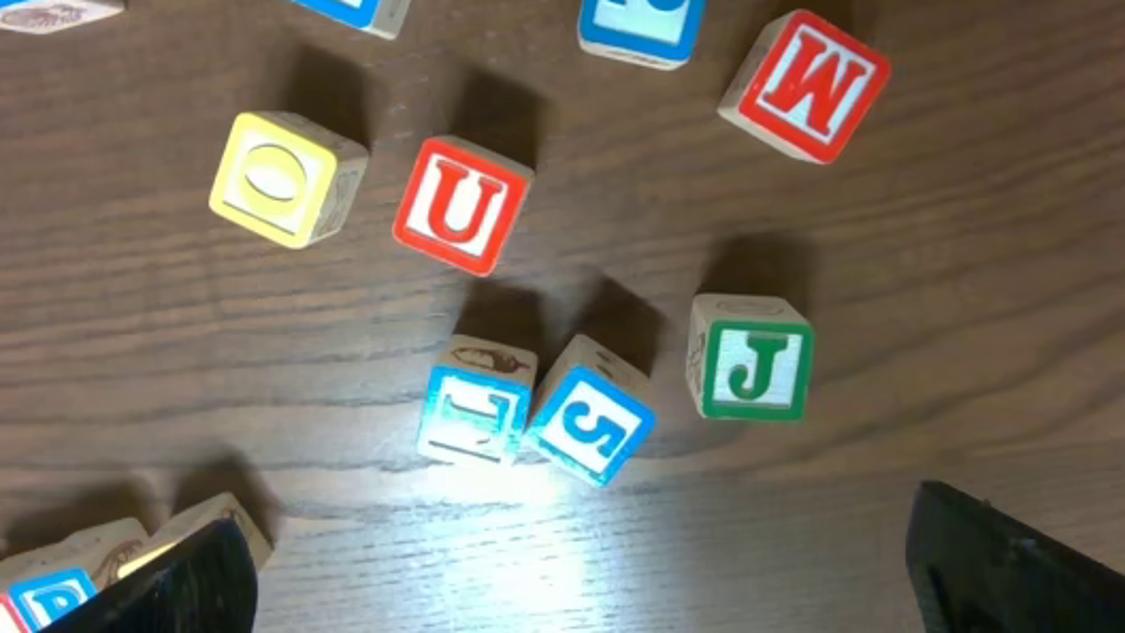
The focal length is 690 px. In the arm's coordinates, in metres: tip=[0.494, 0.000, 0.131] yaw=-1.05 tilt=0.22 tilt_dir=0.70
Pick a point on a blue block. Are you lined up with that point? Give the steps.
Blue block: pixel (591, 425)
Where the gripper would land: (576, 323)
Error right in the image ≈ 0.005 m
Error up in the image ≈ -0.025 m
Image right, in the arm's axes = (cos(yaw), sin(yaw)) = (cos(-1.05), sin(-1.05)) = (0.498, -0.867)
Image up, in the arm's axes = (-sin(yaw), cos(yaw)) = (0.867, 0.498)
Move = error right × image right + error up × image up = 0.005 × (0.498, -0.867) + (-0.025) × (0.867, 0.498) = (-0.019, -0.017) m
New position = tip + move = (0.494, 0.000) + (-0.019, -0.017) = (0.475, -0.017) m
Length of the move = √((-0.019)² + (-0.017)²) = 0.025 m
Lined up (within 0.02 m)? 0.025 ≥ 0.02, so no
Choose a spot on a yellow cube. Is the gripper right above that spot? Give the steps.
Yellow cube: pixel (292, 169)
Where the gripper would land: (576, 323)
Error right in the image ≈ -0.077 m
Error up in the image ≈ 0.050 m
Image right, in the arm's axes = (cos(yaw), sin(yaw)) = (cos(-1.05), sin(-1.05)) = (0.498, -0.867)
Image up, in the arm's axes = (-sin(yaw), cos(yaw)) = (0.867, 0.498)
Move = error right × image right + error up × image up = -0.077 × (0.498, -0.867) + 0.050 × (0.867, 0.498) = (0.005, 0.092) m
New position = tip + move = (0.494, 0.000) + (0.005, 0.092) = (0.499, 0.092) m
Length of the move = √(0.005² + 0.092²) = 0.092 m
Lined up (within 0.02 m)? 0.092 ≥ 0.02, so no
